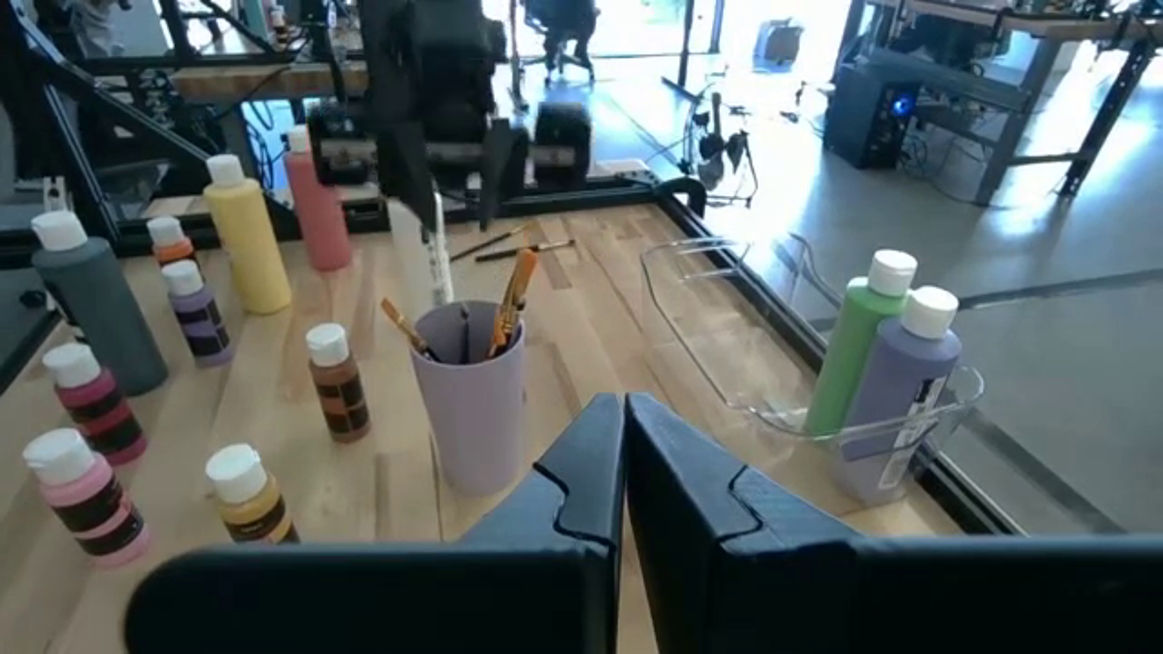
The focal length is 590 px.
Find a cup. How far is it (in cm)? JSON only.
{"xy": [475, 391], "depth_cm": 37.9}
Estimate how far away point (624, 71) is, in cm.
468.9
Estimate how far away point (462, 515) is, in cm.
42.4
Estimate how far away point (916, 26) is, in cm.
319.6
